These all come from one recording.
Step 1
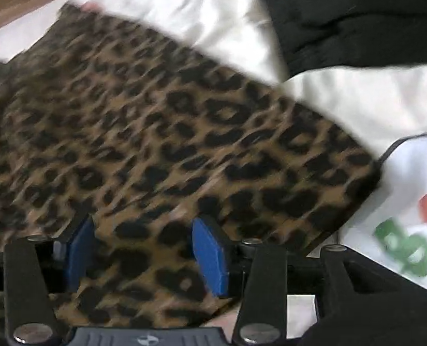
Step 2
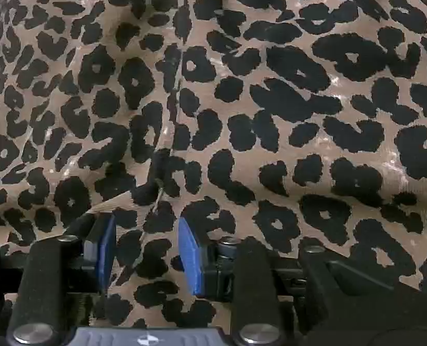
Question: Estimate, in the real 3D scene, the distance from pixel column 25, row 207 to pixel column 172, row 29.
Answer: approx. 13.9 centimetres

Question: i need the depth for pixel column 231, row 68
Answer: approx. 18.5 centimetres

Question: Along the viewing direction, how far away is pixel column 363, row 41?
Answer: approx. 17.3 centimetres

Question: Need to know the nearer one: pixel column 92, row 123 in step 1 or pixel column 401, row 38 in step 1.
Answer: pixel column 401, row 38 in step 1

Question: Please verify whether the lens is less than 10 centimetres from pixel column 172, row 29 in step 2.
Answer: no

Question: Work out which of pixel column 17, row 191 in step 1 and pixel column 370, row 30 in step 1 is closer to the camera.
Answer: pixel column 370, row 30 in step 1

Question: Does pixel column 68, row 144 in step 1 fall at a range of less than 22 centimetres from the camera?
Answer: no

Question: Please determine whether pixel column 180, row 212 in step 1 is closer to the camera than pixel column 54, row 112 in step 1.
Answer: yes

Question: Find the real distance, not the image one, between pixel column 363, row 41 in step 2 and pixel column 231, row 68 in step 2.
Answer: approx. 6.9 centimetres

